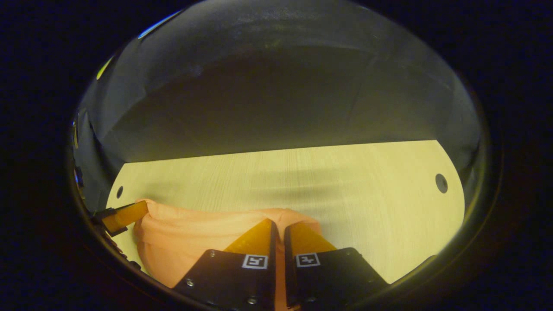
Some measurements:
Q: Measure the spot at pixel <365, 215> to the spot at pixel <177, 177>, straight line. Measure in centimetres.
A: Around 40.9 cm
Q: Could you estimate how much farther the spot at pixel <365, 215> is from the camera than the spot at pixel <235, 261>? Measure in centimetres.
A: Around 11.5 cm
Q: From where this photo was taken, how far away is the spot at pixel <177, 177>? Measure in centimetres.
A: Around 28.1 cm
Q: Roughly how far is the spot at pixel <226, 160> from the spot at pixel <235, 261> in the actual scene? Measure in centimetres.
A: Around 26.9 cm
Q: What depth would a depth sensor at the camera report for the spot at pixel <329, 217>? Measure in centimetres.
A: Around 18.4 cm
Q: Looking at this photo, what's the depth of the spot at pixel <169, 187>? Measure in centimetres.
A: Around 25.8 cm
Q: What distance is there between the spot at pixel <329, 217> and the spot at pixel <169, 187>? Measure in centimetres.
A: Around 35.5 cm
